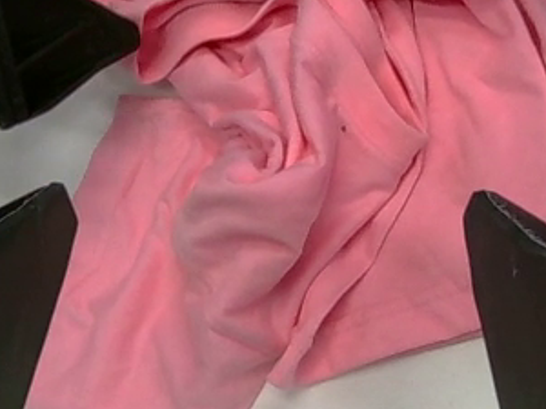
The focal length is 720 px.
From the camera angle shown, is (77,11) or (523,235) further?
(77,11)

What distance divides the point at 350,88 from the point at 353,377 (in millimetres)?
120

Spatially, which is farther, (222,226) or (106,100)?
(106,100)

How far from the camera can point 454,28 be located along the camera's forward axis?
0.315m

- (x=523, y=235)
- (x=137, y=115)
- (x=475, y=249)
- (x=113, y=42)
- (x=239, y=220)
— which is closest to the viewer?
(x=523, y=235)

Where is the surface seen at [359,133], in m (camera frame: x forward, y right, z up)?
(0.300, 0.037, 0.030)

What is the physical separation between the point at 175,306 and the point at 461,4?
0.189m

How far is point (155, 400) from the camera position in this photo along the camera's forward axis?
326 mm

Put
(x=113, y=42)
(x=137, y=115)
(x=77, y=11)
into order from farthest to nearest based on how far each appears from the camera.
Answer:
(x=137, y=115)
(x=113, y=42)
(x=77, y=11)

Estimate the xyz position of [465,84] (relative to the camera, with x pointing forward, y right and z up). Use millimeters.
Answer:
(311, 85, 54)

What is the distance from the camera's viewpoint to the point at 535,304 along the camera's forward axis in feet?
0.361

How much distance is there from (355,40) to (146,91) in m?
0.138

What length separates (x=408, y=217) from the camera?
308 millimetres

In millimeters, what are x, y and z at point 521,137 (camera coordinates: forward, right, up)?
(289, 102, 28)

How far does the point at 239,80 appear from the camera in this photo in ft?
1.067

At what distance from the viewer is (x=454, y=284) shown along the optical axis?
0.960ft

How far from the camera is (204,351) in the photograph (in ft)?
0.973

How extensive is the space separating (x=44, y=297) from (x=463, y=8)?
0.787 ft

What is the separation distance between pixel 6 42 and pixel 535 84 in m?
0.209

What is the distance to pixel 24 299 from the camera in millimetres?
129

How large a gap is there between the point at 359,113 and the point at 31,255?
0.629ft

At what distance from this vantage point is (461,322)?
0.942ft

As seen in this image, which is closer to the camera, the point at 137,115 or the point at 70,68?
the point at 70,68
